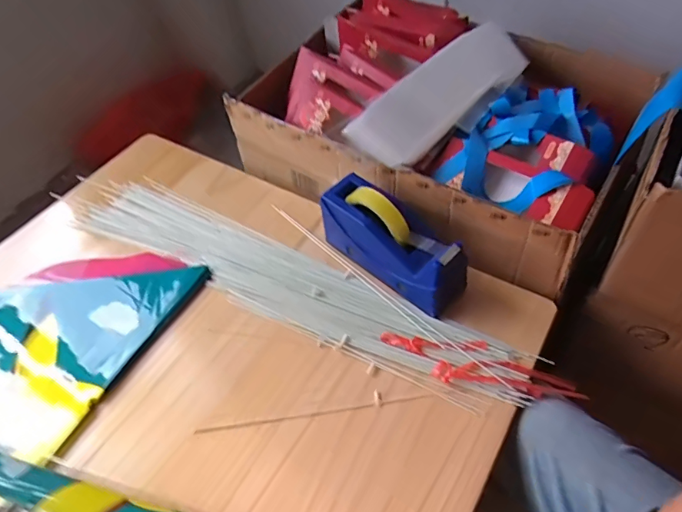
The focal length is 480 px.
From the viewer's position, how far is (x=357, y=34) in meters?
0.827

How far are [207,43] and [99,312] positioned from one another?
1365 millimetres

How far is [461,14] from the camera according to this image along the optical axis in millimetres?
869

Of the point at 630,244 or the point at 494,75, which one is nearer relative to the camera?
the point at 630,244

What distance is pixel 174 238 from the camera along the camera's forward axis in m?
0.751

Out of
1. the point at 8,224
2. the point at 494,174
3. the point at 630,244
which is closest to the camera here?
the point at 630,244

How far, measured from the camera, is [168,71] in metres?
1.704

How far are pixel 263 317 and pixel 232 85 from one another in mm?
1470

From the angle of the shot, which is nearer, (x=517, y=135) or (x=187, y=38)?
(x=517, y=135)

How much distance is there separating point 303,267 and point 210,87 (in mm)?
1340

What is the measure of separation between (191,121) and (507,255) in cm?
149.5

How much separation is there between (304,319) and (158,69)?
1.384 metres

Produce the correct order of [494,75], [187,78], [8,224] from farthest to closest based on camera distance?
[187,78] > [8,224] > [494,75]

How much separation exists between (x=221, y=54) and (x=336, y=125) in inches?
50.27

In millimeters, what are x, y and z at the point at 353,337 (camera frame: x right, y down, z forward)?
(17, 102, 607)

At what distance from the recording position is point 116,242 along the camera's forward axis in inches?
30.70

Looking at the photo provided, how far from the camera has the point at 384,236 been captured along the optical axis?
1.958 ft

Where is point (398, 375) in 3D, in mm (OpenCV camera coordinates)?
(69, 141, 571)

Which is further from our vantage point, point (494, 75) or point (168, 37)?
point (168, 37)

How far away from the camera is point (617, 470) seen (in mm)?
469

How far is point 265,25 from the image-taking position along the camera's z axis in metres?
1.799

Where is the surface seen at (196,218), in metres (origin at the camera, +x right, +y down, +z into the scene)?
(-0.220, -0.058, 0.766)

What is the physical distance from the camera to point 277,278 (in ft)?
2.232
